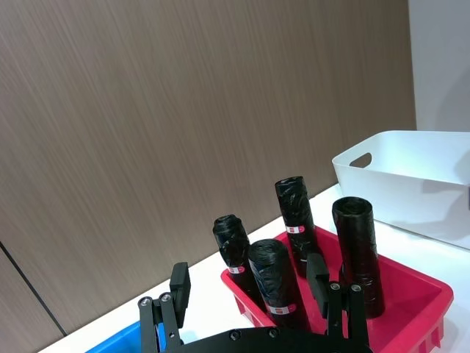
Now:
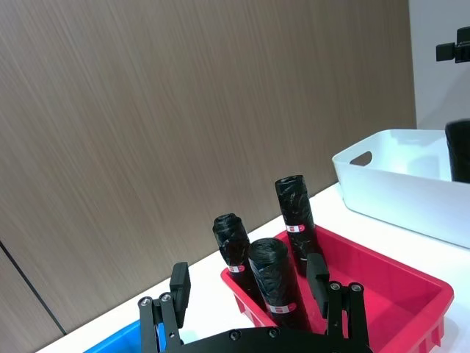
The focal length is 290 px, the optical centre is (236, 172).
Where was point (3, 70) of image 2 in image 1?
[4, 71]
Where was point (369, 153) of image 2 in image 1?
[368, 154]
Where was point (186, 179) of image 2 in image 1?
[187, 180]
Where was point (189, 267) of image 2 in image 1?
[189, 268]
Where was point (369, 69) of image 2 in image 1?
[369, 70]
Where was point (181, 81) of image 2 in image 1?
[181, 82]
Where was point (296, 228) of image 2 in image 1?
[296, 229]
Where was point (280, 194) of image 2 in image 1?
[280, 195]
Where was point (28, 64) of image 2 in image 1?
[29, 65]
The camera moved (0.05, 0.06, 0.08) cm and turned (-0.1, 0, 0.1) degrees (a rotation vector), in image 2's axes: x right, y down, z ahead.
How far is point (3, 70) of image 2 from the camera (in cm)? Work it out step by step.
Match in image 1: (4, 71)
Lens distortion: small
With the camera's turn undone = (4, 71) rotated by (0.1, 0, -0.1) degrees = (4, 71)
Parallax in x = 4 − 3 = 1 px, too small to triangulate
Estimated depth ≈ 41.0 cm
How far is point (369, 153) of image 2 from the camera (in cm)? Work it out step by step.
Match in image 1: (368, 154)
Lens distortion: small
With the camera's turn undone = (368, 154) rotated by (0.1, 0, -0.1) degrees = (368, 153)
Parallax in x = 368 − 369 = -1 px, too small to triangulate
Estimated depth ≈ 70.9 cm
